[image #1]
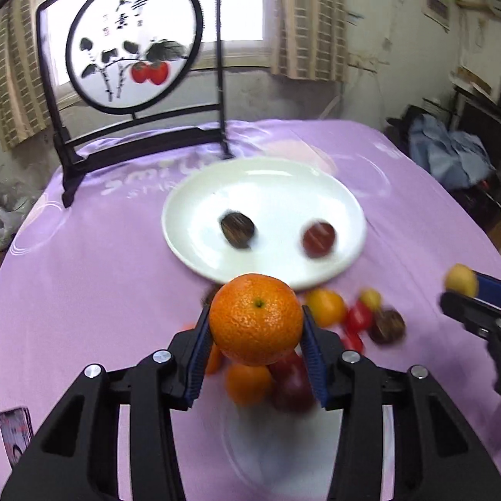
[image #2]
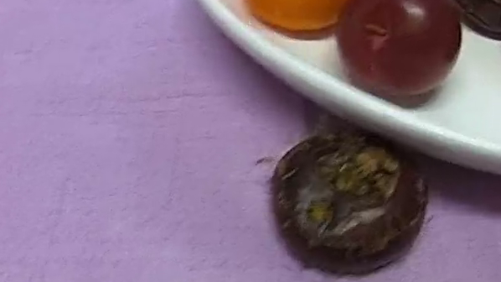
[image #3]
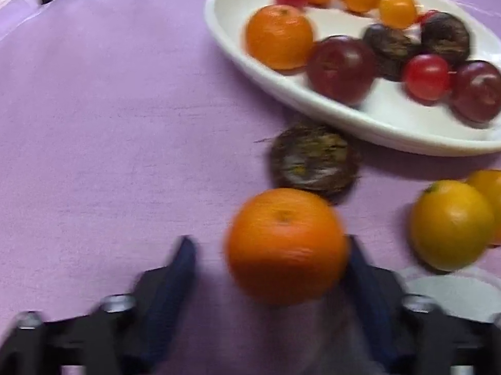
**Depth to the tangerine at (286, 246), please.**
9.1 centimetres

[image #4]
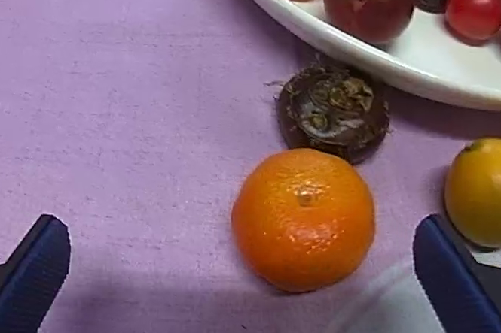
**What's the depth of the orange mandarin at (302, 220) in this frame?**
12.3 centimetres

